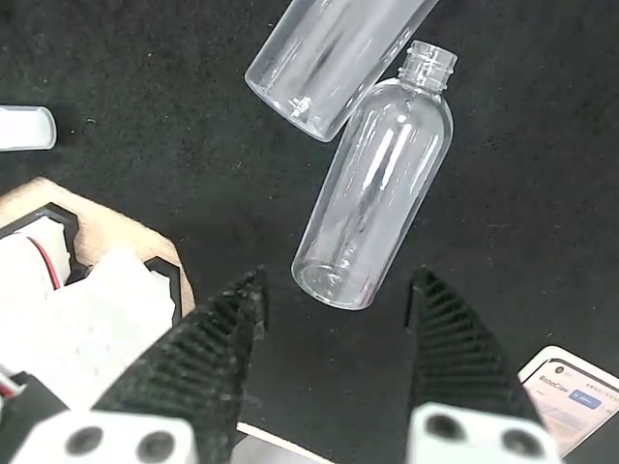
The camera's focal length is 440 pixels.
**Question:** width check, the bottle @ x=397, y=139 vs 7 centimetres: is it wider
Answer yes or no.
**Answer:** no

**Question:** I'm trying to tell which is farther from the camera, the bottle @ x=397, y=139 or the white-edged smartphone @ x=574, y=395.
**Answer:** The white-edged smartphone is the more distant one.

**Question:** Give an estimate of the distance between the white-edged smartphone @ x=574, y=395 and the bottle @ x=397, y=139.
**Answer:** About 21.0 centimetres.

